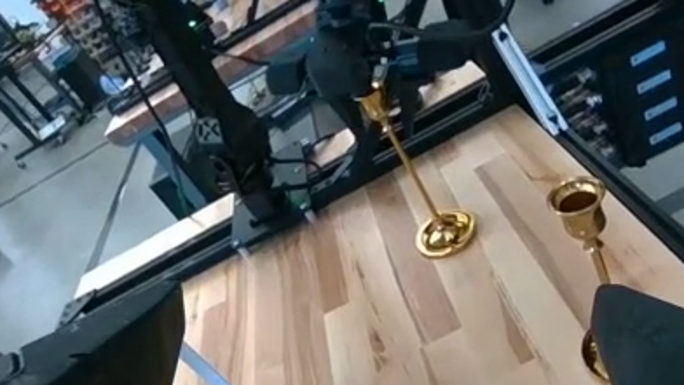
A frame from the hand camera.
1. Camera-to-pixel (x=637, y=283) range?
[A] 0.29 meters
[B] 0.45 meters
[B]
2. I'd like the distance from the camera to pixel (x=28, y=87).
[A] 5.14 meters
[B] 2.88 meters
[A]
3. Please tell me the depth of pixel (x=360, y=7) as seen from the camera.
[A] 0.11 meters
[B] 0.23 meters
[C] 0.48 meters
[C]
4. Checking: how far is pixel (x=208, y=161) from my camera right now?
[A] 0.42 meters
[B] 0.75 meters
[C] 1.37 meters
[B]
